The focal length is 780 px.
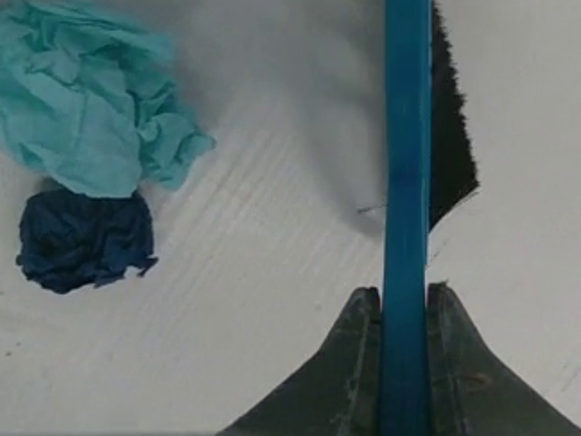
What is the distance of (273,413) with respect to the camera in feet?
0.284

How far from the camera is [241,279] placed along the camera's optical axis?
0.787ft

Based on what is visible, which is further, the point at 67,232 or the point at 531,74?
the point at 531,74

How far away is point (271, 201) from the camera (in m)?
0.233

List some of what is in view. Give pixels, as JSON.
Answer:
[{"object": "blue brush", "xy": [404, 81]}]

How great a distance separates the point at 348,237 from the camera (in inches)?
9.56

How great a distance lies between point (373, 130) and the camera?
23.2 centimetres

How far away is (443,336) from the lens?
11.1 cm

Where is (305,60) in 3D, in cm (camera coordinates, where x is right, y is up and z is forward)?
(0.5, 4.4, 22.0)

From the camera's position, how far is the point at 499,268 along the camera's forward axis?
0.262m

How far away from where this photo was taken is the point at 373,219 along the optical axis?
0.797ft

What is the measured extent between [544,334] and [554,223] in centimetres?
4.5

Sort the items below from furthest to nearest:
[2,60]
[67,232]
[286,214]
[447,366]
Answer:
[286,214]
[67,232]
[2,60]
[447,366]

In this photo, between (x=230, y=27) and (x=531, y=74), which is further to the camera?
(x=531, y=74)

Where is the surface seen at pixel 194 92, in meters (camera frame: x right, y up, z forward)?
(-0.025, 0.034, 0.216)

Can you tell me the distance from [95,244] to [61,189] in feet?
0.054

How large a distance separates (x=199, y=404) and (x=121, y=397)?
2.4 cm
